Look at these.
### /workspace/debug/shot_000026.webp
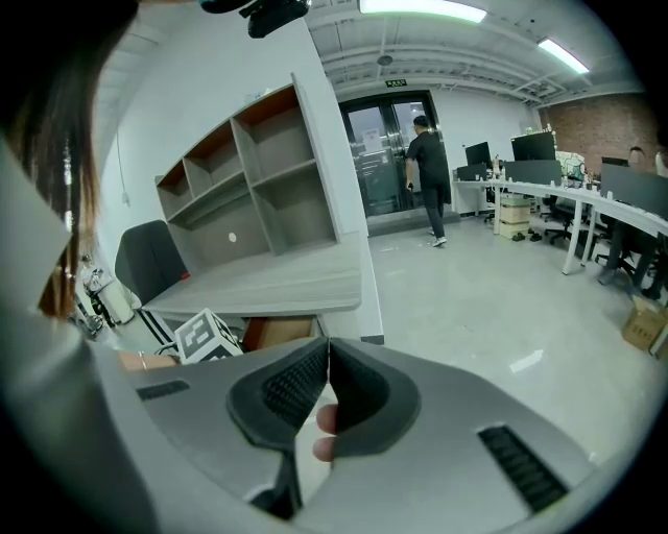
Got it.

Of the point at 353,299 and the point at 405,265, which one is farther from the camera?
the point at 405,265
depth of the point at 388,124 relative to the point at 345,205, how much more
175.1 cm
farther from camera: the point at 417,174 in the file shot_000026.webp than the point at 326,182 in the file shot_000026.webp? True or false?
true
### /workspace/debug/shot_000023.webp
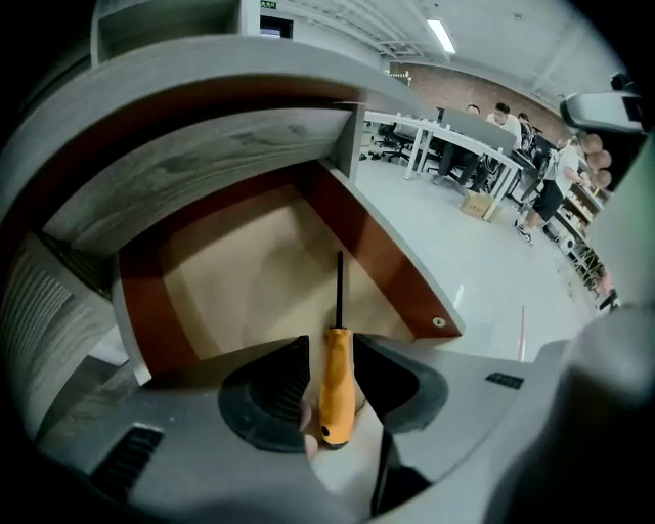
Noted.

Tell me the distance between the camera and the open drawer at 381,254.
13.2 cm
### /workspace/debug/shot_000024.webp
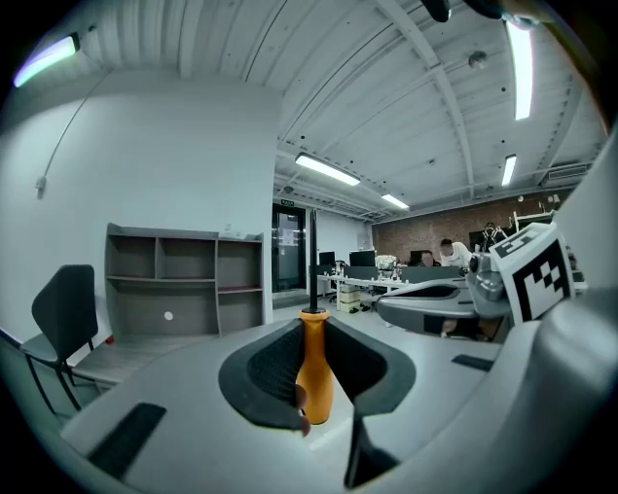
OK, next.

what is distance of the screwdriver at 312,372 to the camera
9.4 cm
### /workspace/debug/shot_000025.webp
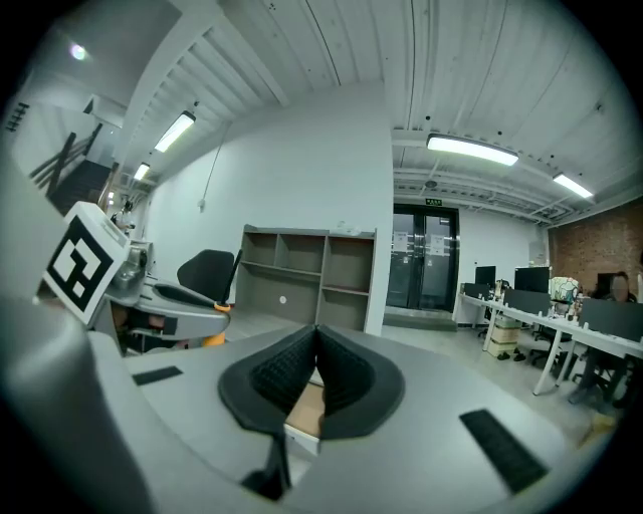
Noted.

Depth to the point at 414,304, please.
299.0 cm
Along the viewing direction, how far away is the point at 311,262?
94.9 cm
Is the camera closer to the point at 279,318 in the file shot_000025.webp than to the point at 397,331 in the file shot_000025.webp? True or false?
true
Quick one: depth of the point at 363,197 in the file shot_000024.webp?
387.1 cm
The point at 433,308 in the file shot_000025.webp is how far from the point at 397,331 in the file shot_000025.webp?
118.1 cm
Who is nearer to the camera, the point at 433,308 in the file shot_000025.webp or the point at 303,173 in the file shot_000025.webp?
the point at 303,173 in the file shot_000025.webp
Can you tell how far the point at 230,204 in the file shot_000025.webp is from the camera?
128.1 cm
